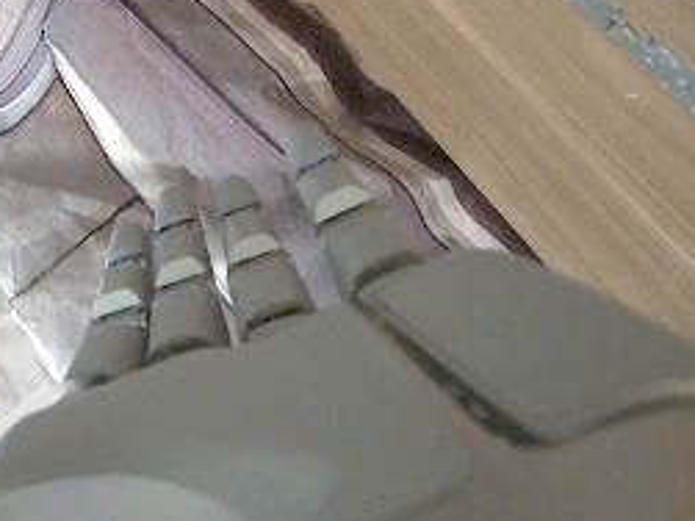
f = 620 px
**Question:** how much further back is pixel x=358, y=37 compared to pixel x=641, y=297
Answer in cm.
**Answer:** 9 cm

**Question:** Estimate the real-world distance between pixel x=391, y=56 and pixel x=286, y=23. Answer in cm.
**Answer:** 11 cm

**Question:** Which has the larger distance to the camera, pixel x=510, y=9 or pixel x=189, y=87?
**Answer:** Pixel x=189, y=87

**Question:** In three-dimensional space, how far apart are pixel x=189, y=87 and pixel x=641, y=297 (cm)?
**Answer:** 35 cm

